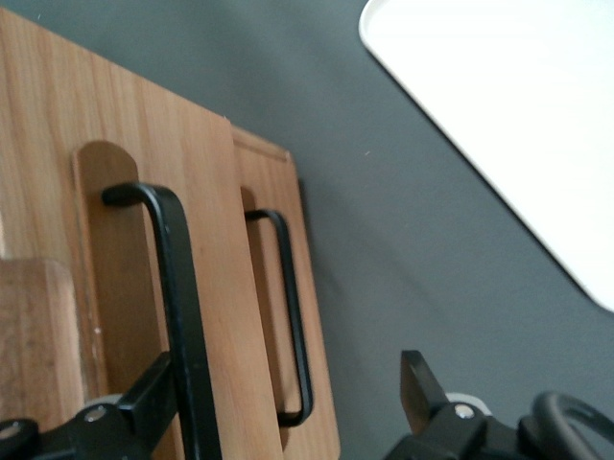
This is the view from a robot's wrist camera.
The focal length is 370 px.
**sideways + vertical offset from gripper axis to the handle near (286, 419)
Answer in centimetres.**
left 1.1, down 11.2

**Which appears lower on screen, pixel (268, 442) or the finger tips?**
pixel (268, 442)

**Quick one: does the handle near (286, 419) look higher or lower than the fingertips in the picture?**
lower

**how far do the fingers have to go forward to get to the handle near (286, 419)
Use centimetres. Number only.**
12.2

